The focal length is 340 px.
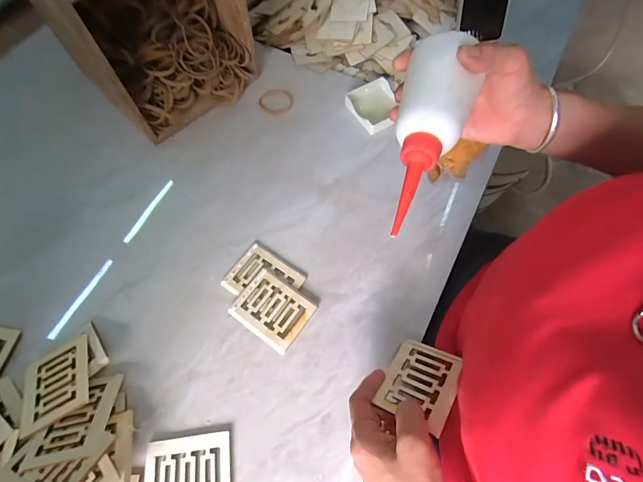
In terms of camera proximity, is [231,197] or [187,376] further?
[231,197]

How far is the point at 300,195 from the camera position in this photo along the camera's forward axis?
0.460 m

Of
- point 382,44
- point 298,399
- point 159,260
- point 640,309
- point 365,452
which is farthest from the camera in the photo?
point 382,44

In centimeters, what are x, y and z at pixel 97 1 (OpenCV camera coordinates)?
(-27.6, -29.5, 42.1)

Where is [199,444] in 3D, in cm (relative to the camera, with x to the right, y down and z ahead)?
(-12.1, 20.2, 34.0)

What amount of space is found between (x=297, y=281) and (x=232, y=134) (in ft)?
0.819

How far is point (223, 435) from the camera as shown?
34.4 cm

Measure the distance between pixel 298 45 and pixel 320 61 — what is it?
0.058 metres

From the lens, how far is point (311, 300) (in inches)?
15.69

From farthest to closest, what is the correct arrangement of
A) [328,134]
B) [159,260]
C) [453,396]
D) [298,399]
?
1. [328,134]
2. [159,260]
3. [298,399]
4. [453,396]

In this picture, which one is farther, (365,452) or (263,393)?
(263,393)

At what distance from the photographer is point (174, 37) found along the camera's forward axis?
490mm

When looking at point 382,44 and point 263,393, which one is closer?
point 263,393

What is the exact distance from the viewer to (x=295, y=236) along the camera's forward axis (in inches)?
17.01

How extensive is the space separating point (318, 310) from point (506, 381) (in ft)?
0.714

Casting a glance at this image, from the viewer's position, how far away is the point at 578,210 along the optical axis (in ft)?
0.817

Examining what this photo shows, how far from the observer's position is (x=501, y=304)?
247 mm

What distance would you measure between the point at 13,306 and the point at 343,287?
0.390 metres

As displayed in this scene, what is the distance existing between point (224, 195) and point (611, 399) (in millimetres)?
430

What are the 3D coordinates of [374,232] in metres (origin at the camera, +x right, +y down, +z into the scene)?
(0.067, -0.011, 0.437)

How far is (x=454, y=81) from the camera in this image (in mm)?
262

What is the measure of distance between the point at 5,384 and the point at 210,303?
22.4 centimetres

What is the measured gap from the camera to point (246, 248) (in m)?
0.431
